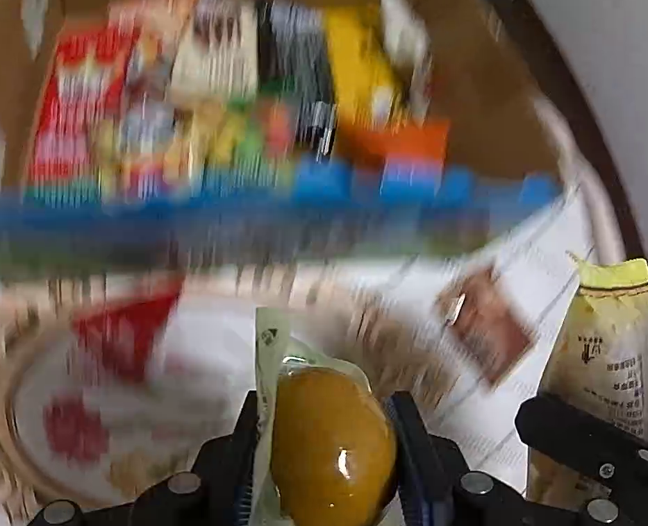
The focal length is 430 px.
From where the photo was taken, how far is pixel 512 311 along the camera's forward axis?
1.075ft

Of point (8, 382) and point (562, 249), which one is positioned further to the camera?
point (562, 249)

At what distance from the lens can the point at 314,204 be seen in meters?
0.163

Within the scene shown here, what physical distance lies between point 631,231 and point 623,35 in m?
0.893

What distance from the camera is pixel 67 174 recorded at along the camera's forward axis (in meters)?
0.222

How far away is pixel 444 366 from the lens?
305 millimetres

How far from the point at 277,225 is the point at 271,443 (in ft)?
0.345

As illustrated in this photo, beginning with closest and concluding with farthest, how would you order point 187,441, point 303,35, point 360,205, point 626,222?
1. point 360,205
2. point 187,441
3. point 303,35
4. point 626,222

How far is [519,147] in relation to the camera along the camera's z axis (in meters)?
0.264

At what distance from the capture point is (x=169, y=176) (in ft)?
0.689

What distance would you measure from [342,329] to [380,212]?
0.114 meters

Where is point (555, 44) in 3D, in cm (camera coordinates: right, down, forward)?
(117.2, -113.9, 173.1)

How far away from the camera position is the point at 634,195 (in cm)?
150.0

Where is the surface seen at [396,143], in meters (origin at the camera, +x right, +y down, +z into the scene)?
(0.048, -0.079, 0.272)

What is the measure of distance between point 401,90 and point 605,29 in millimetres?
1895

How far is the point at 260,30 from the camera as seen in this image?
29.9 centimetres

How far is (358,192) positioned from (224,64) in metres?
0.181

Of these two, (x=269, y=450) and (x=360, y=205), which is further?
(x=360, y=205)

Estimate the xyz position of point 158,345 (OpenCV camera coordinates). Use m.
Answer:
(-0.099, 0.048, 0.238)

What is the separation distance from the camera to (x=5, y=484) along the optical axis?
7.27 inches

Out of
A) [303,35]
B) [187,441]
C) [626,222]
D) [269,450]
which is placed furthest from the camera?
[626,222]

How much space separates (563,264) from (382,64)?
9.43 inches

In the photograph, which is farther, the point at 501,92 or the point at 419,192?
the point at 501,92
